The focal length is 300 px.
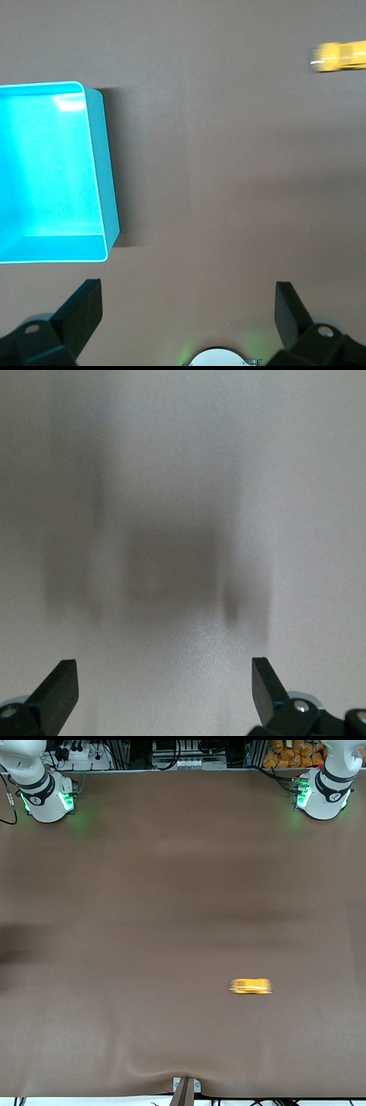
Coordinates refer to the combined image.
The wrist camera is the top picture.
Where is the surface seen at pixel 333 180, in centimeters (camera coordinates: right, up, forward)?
(30.3, 0.6, 57.4)

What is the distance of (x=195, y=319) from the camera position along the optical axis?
689 mm

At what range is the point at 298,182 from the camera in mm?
583

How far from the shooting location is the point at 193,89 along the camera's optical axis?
22.22 inches

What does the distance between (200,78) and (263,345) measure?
0.621 meters

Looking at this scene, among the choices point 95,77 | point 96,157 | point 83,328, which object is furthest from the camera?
point 95,77

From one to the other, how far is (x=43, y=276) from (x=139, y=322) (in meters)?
0.245

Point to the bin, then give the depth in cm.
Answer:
(107, 191), 58.4 cm

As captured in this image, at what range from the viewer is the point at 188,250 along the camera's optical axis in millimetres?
648

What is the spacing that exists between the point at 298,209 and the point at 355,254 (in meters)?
0.166

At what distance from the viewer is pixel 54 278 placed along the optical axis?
0.704 meters

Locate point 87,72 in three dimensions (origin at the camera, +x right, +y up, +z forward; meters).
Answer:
(-0.180, 0.212, 0.581)

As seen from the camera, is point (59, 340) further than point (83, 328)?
No

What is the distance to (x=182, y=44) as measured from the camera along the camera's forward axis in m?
0.548

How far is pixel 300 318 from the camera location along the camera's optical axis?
112 millimetres

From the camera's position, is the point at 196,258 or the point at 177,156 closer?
the point at 177,156

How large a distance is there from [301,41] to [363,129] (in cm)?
20.5

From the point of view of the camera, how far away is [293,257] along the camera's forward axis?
62.3 centimetres
